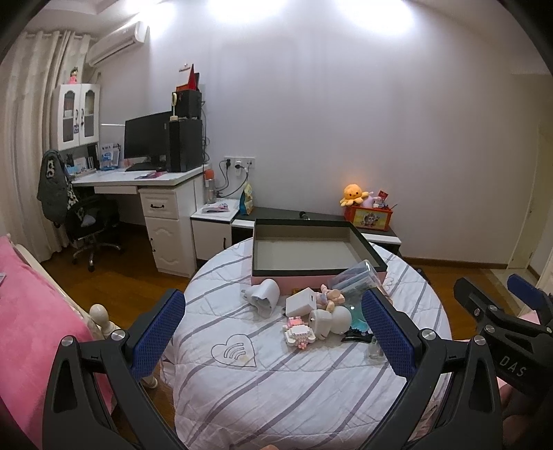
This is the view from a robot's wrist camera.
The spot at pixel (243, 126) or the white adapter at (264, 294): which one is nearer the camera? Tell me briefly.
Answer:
The white adapter at (264, 294), it seems.
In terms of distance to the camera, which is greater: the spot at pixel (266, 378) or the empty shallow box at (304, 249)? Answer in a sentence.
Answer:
That's the empty shallow box at (304, 249).
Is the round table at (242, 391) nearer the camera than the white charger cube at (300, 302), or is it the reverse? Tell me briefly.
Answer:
the round table
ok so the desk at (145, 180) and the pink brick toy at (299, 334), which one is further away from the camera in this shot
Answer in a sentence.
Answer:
The desk is farther.
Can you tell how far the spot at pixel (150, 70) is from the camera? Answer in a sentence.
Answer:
The depth is 132.0 cm.
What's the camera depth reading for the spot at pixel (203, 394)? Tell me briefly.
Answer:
20.6 cm from the camera.
